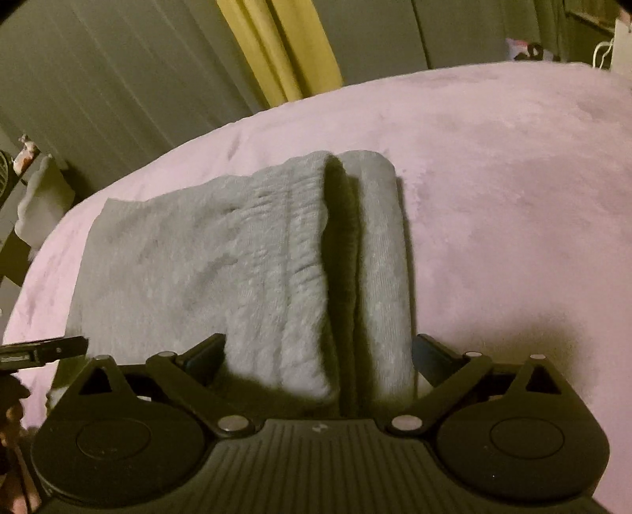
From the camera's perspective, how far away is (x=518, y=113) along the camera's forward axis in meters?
0.234

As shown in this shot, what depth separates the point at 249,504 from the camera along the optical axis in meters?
0.035

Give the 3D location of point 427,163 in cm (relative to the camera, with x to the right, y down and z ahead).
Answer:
(9.3, -9.4, 23.6)

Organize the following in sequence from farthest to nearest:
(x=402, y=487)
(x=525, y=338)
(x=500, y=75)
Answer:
(x=500, y=75) → (x=525, y=338) → (x=402, y=487)

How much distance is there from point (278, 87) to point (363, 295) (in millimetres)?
1148

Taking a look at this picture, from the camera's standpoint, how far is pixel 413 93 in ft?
1.027

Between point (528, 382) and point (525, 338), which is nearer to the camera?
point (528, 382)

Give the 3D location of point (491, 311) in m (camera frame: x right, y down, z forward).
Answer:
(0.103, 0.025, 0.156)

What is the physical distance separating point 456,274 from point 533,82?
1.125ft

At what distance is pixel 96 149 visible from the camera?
1162 mm

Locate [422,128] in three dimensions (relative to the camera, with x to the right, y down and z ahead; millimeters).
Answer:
(103, -145, 264)

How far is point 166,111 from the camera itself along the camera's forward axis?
41.67 inches

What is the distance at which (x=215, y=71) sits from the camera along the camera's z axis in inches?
36.28

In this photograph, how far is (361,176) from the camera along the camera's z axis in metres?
0.210

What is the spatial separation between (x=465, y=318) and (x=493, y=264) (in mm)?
44

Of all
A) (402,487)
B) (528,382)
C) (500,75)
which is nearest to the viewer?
(402,487)

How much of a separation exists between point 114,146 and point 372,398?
5.590 ft

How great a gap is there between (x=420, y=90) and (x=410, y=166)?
166mm

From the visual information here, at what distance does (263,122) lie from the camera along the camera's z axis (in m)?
0.394

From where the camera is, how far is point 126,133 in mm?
1121

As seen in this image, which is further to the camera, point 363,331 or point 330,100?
point 330,100

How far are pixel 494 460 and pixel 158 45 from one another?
4.508 ft

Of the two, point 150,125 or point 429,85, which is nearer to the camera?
point 429,85
